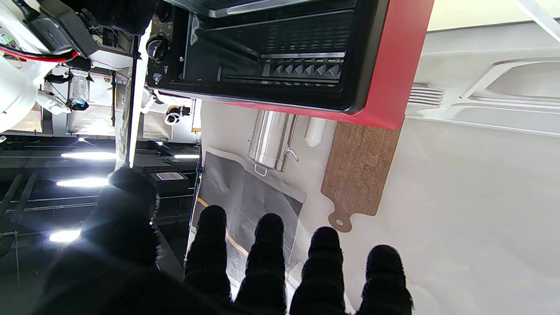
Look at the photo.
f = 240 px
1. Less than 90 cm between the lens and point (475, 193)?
yes
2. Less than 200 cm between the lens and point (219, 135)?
yes
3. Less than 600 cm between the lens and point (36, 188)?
yes
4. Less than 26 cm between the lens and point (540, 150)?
no
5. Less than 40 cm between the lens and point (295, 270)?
no
